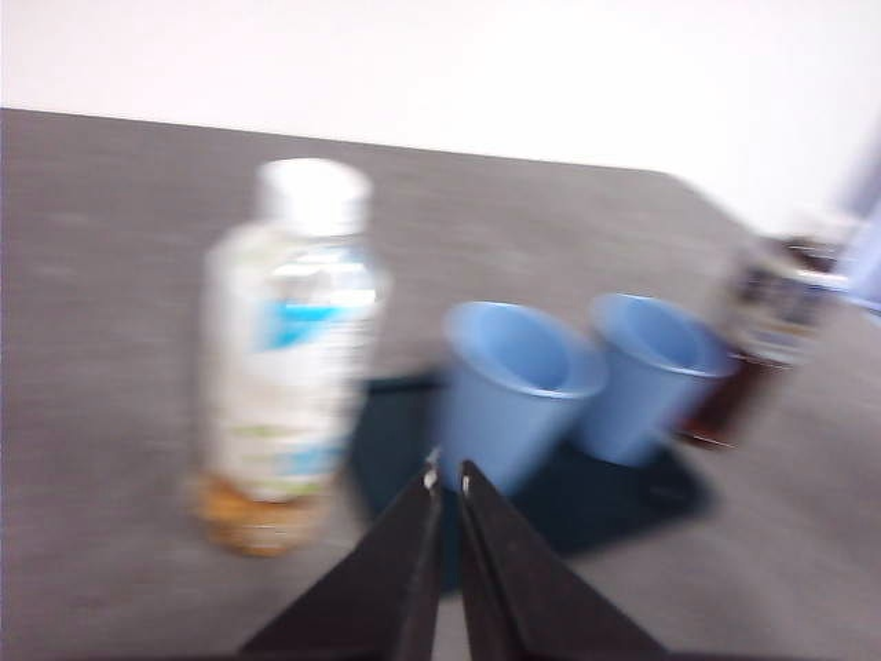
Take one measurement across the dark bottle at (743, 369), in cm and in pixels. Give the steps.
Real size ≈ 19.2 cm
Edge pixels: (704, 445), (813, 236)
Size in pixels = √((813 − 704)² + (445 − 236)²) = 236 px
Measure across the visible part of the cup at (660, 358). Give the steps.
Real size ≈ 12.8 cm
Edge pixels: (647, 461), (668, 303)
Size in pixels = √((668 − 647)² + (461 − 303)²) = 159 px
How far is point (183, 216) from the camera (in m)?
0.560
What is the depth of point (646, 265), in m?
0.792
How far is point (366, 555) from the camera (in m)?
0.087
